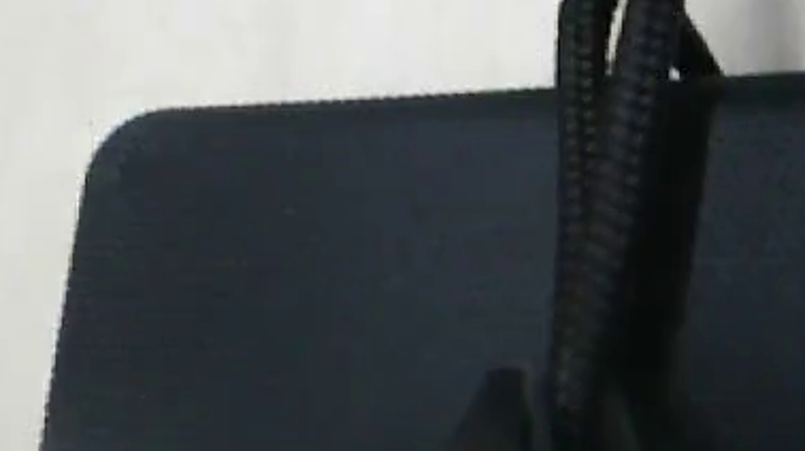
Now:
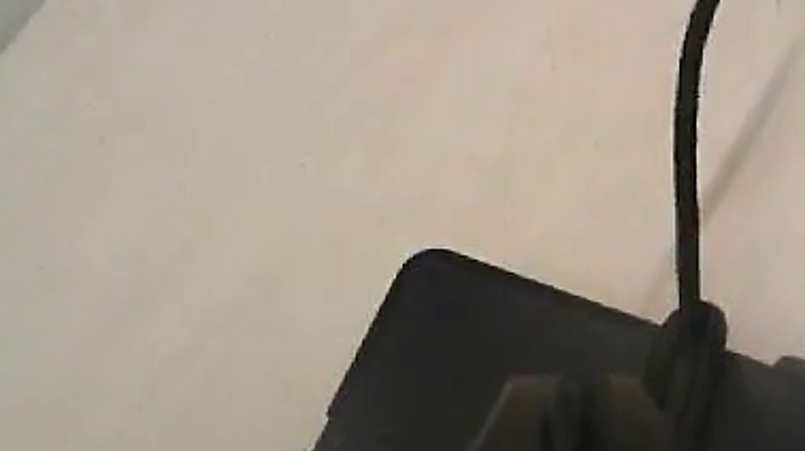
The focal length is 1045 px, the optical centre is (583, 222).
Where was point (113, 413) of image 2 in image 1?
out of view
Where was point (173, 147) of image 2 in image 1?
out of view
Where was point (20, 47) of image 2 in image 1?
out of view
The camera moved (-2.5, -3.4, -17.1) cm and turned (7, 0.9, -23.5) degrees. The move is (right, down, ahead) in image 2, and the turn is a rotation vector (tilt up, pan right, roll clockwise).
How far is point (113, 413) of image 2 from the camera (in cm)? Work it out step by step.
Match in image 1: out of view, so can't triangulate
Depth by eye ≈ 39.8 cm
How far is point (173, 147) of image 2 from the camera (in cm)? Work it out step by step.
Match in image 1: out of view, so can't triangulate
Depth by eye ≈ 45.1 cm
